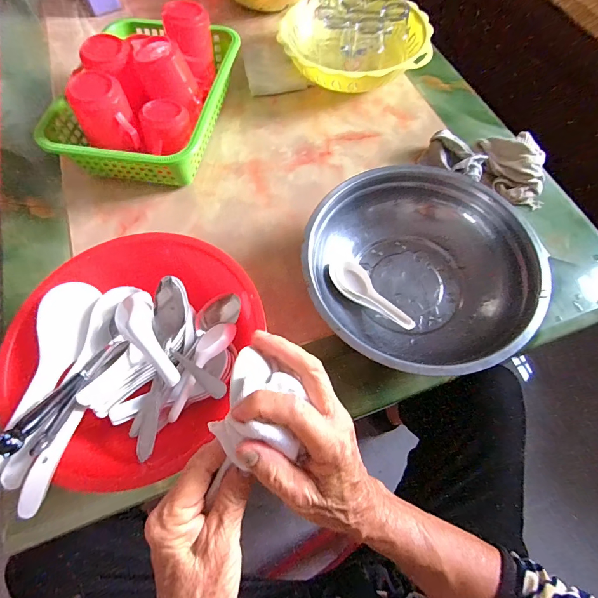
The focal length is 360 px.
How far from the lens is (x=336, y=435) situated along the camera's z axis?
227 mm

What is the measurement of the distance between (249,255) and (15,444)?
30.6 cm

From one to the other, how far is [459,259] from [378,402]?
20.8cm

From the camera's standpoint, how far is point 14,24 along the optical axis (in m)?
0.717

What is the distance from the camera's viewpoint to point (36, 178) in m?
0.544

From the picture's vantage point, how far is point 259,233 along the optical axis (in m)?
0.494

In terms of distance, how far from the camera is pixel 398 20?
54.6 cm

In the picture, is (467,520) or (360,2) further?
(360,2)

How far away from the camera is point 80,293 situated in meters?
0.382

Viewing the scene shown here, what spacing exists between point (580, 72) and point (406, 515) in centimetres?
110.4

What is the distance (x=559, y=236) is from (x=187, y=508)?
0.535m

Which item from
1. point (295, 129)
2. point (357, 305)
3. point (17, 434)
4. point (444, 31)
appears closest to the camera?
point (17, 434)

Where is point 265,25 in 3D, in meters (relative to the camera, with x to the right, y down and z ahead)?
(-0.066, -0.532, 0.695)

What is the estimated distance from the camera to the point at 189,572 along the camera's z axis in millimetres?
207

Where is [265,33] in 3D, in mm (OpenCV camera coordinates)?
(-63, -505, 680)

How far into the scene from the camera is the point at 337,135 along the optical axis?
56.9 cm

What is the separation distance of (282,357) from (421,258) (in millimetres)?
290

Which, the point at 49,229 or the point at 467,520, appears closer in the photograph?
the point at 467,520

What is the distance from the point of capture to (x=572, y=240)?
48.1 cm

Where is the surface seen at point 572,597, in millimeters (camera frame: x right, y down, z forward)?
(202, 221, 264)

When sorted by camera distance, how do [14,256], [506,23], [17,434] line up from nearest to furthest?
[17,434]
[14,256]
[506,23]

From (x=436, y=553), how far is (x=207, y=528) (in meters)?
0.165

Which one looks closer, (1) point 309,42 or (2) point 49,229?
(2) point 49,229
